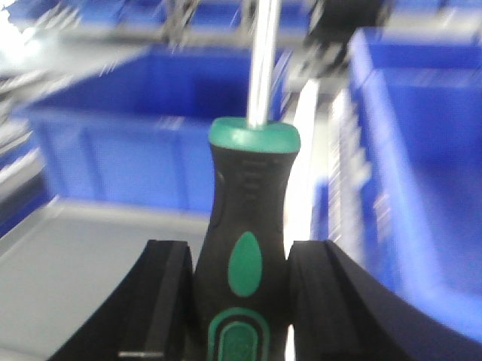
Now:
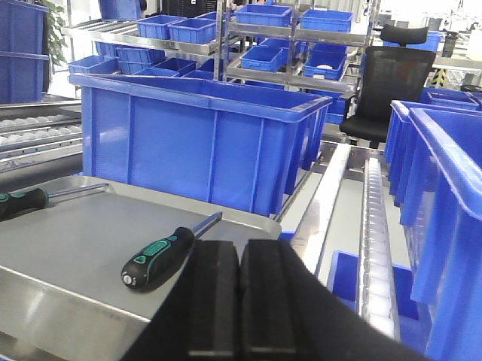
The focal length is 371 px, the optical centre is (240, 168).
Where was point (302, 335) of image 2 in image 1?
on the gripper
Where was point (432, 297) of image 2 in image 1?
hidden
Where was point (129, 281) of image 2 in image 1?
hidden
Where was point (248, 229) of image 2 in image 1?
hidden
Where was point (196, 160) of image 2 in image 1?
[164, 175]
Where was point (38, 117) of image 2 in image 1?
out of view
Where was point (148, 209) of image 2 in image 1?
[128, 230]
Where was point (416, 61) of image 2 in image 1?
out of view
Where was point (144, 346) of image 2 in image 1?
on the gripper
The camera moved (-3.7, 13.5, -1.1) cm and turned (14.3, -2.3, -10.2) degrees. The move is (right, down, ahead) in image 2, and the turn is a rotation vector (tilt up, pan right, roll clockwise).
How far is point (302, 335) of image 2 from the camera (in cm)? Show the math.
Same point in image 1: it moves with the camera, so can't triangulate
Estimated depth: about 6.9 cm
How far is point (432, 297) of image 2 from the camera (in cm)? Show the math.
Same point in image 1: hidden, so can't triangulate
Estimated depth: about 34.5 cm
